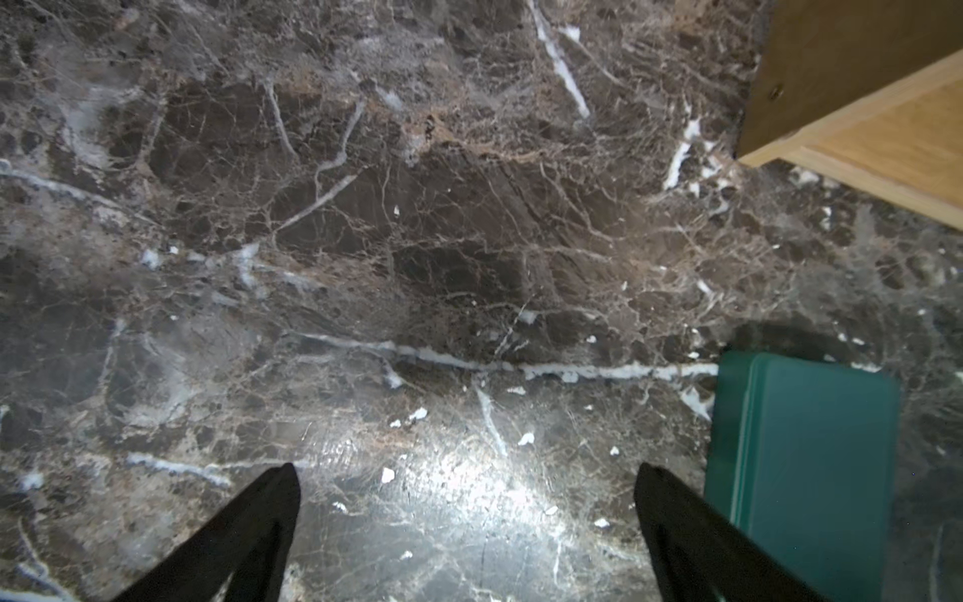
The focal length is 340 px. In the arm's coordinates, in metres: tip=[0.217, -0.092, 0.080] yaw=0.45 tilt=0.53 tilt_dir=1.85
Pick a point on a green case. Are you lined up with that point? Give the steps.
Green case: at (804, 419)
Spot straight below the gripper: (460, 411)
Offset right in the picture ≈ 0.157 m
Offset up in the picture ≈ 0.000 m
Picture right, in the arm's axes = (cos(yaw), sin(yaw)) = (cos(0.45), sin(0.45)) = (0.900, 0.435)
Picture up, in the arm's axes = (-sin(yaw), cos(yaw)) = (-0.435, 0.900)
Move = offset right × picture right + offset up × picture up = 0.157 × (0.900, 0.435) + 0.000 × (-0.435, 0.900) = (0.141, 0.068) m
Goal = tip + move = (0.217, -0.092) + (0.141, 0.068) = (0.358, -0.024) m
Distance to move = √(0.141² + 0.068²) = 0.157 m
Lined up (within 0.02 m)? 0.157 ≥ 0.02, so no
